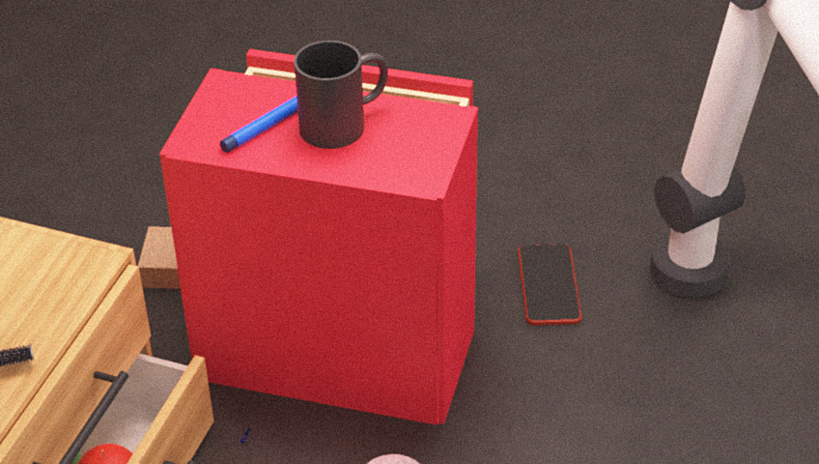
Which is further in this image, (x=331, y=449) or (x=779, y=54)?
(x=779, y=54)

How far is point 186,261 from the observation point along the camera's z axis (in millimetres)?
1825

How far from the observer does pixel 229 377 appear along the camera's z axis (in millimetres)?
1942

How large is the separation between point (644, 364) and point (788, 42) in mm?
478

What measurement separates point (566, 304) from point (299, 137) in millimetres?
477

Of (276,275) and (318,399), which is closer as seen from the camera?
(276,275)

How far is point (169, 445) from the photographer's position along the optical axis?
1.78 m

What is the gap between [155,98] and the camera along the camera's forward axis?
239.4 centimetres

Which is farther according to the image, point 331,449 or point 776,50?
point 776,50

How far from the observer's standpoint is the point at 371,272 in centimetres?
175.9

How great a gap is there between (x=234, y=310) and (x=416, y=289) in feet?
0.78

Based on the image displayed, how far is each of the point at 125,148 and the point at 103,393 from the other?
25.17 inches

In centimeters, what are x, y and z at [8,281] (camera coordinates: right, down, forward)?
(-43.7, 5.4, 172.8)

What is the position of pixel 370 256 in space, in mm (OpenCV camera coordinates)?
(-43, 27, 1744)

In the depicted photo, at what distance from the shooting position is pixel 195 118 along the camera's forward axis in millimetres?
1775

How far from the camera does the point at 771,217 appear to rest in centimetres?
217.0

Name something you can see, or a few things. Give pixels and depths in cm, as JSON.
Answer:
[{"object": "marker", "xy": [259, 126], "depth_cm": 174.2}]

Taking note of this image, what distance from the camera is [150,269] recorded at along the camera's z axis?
6.764ft
